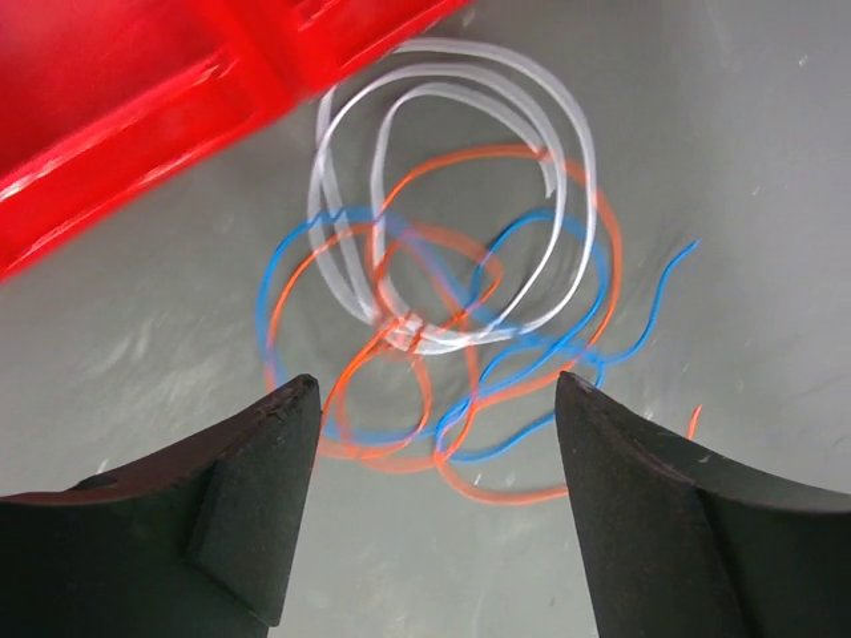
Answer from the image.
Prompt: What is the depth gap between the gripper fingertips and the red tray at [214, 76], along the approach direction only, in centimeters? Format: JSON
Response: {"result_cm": 6.0}

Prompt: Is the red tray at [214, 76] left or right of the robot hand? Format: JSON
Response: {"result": "left"}

